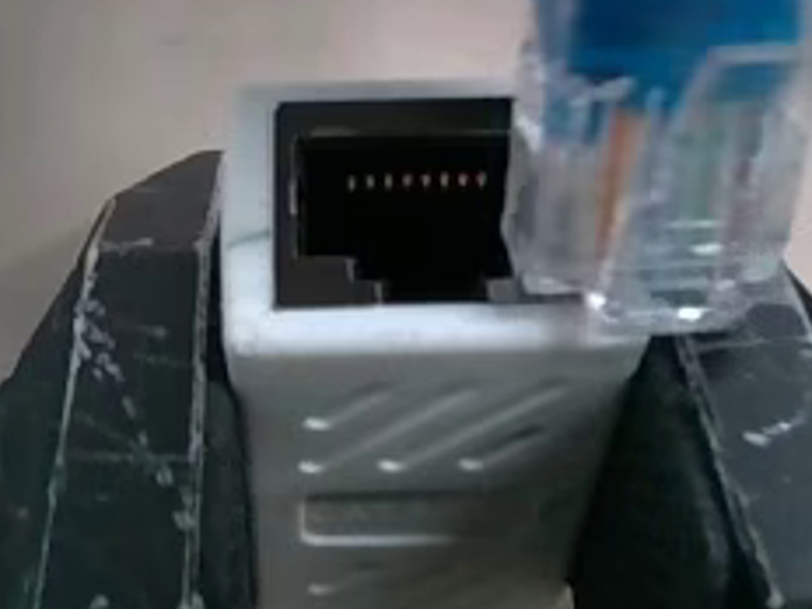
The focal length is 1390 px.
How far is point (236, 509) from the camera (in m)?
0.07
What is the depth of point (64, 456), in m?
0.06
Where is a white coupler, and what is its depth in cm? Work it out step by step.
Pixel: (414, 379)
Endpoints: (225, 362), (638, 362)
Apparent size = 638 − 225 = 413 px
Actual size ≈ 2.0 cm
Depth = focal length × actual size ÷ apparent size = 1390 × 2.0 ÷ 413 = 6.7 cm
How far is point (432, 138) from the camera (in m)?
0.08
